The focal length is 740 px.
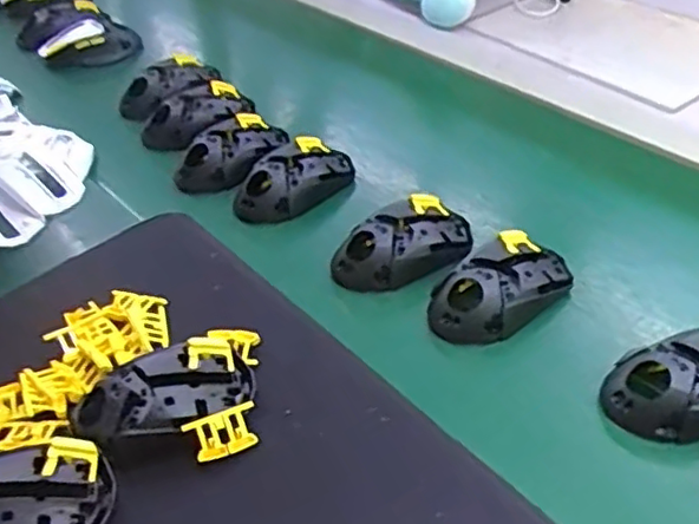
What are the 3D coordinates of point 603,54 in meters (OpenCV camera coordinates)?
(0.292, -0.237, 0.850)

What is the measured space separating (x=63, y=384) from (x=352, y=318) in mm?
210

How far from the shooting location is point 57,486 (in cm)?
42.8

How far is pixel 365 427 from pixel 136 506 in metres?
0.14

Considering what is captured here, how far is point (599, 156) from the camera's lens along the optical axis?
0.70m

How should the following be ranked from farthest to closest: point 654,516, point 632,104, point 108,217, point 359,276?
point 632,104
point 108,217
point 359,276
point 654,516

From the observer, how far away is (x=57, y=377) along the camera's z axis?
50.1 cm

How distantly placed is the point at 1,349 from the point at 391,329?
0.28 meters

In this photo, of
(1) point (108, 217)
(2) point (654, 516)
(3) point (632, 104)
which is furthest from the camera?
(3) point (632, 104)

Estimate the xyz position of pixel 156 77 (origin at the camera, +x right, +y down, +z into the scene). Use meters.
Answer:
(-0.203, -0.194, 0.785)

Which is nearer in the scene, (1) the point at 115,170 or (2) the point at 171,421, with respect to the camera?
(2) the point at 171,421

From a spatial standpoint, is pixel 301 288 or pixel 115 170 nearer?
pixel 301 288

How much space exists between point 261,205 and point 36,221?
0.19 m

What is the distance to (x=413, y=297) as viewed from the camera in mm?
567

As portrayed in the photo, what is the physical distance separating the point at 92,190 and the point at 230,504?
1.213ft

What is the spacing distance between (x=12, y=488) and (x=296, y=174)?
346 mm

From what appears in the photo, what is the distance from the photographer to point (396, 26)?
3.417ft

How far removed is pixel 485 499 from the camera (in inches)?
16.40

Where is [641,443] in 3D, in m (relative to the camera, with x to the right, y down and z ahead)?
(0.181, 0.112, 0.460)

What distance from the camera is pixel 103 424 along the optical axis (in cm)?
45.2

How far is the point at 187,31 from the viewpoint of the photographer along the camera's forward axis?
1.16 meters

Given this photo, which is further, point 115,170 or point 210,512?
point 115,170

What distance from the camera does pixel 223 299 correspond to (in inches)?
22.46
